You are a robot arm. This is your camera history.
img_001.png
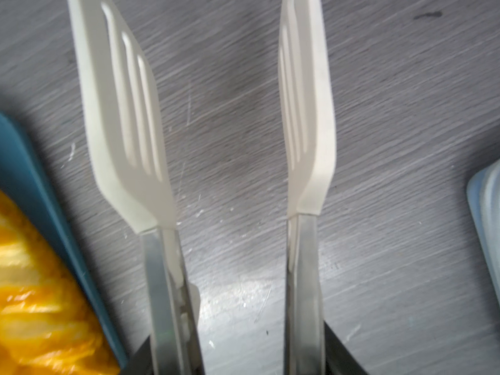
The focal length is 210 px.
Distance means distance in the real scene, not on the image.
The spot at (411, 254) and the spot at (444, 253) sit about 2.4cm from each other.
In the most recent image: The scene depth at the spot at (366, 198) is 15.4cm.
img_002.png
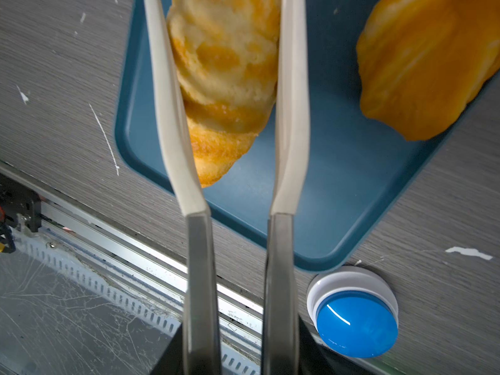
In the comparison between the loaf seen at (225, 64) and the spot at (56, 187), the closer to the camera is the loaf seen at (225, 64).
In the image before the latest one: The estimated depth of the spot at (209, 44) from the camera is 14.0cm.
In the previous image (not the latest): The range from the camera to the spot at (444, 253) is 15.9cm.
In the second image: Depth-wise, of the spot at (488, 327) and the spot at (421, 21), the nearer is the spot at (421, 21).
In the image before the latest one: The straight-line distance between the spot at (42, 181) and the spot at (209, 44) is 14.3cm.
